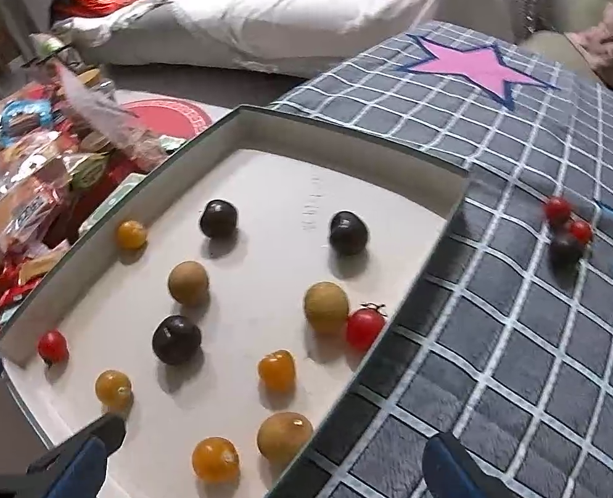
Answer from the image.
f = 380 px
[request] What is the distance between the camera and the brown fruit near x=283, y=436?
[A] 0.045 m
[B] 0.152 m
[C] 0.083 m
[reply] [B]
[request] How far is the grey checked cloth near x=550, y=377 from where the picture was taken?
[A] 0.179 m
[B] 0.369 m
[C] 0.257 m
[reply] [A]
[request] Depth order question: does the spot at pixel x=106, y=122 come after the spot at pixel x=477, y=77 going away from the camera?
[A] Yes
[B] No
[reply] [A]
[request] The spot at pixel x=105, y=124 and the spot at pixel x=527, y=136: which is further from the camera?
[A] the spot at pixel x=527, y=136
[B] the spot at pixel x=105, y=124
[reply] [B]
